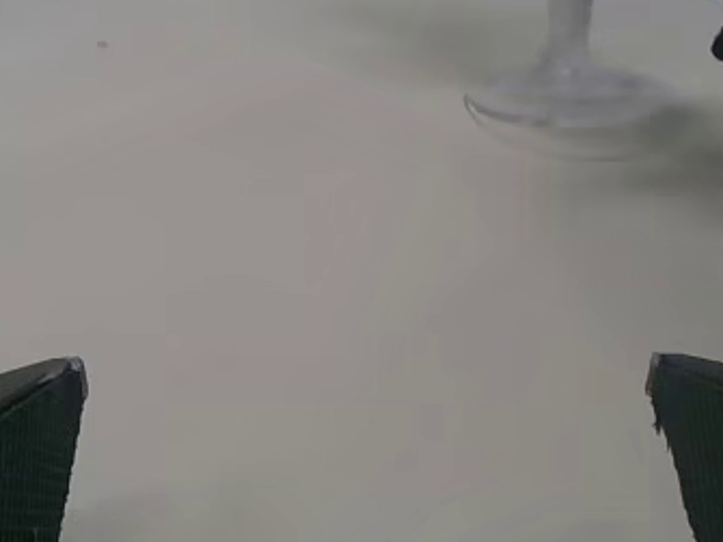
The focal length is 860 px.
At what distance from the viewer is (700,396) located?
9.6 centimetres

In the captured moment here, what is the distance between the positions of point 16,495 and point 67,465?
1.9 cm

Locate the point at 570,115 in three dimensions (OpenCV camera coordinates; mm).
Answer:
(73, -55, 309)

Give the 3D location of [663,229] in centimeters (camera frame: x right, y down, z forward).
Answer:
(8.9, -1.2, 26.0)

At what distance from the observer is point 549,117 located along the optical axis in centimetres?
30.4

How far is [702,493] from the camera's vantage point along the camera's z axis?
0.094 meters

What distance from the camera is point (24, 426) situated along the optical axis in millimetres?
80

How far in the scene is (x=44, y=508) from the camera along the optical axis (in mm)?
85

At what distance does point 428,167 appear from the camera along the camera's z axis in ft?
0.864

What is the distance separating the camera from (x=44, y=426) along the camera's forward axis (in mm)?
86

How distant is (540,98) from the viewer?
31.5 centimetres

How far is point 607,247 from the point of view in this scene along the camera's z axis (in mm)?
246

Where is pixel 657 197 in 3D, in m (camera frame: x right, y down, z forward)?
(0.092, -0.023, 0.276)
